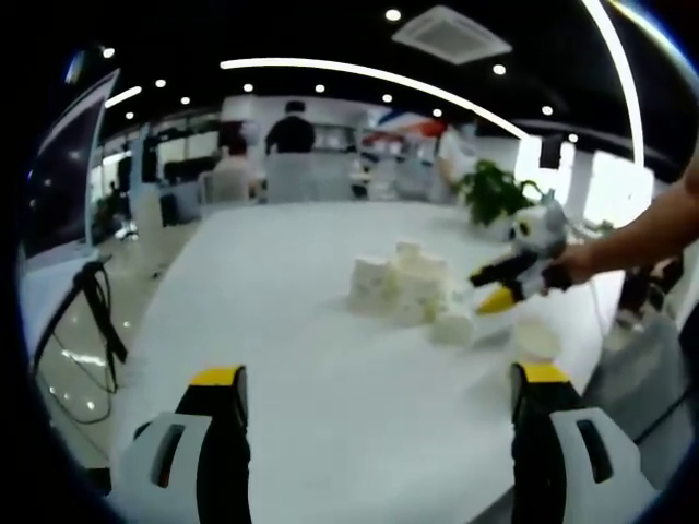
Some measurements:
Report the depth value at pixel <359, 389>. 23.4 cm
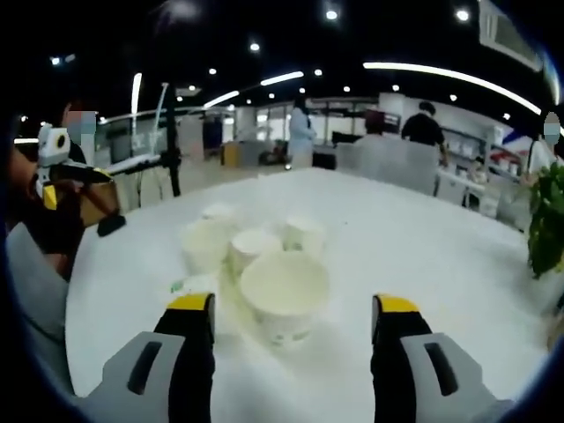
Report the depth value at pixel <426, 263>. 27.8 cm
